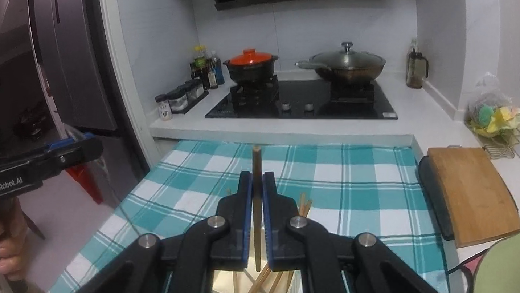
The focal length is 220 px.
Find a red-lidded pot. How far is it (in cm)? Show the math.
Pixel: (254, 65)
Edge pixels: (227, 67), (274, 63)
Apparent span = sqrt((274 - 227)^2 + (67 - 63)^2) = 47 px
Physical span: about 20.4 cm
Distance = focal length * physical span / apparent span = 220 * 20.4 / 47 = 95.5 cm
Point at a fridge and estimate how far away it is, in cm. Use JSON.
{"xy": [72, 56], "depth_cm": 82.1}
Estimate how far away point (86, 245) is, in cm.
40.3
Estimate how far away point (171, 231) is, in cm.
47.1
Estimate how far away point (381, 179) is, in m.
0.518
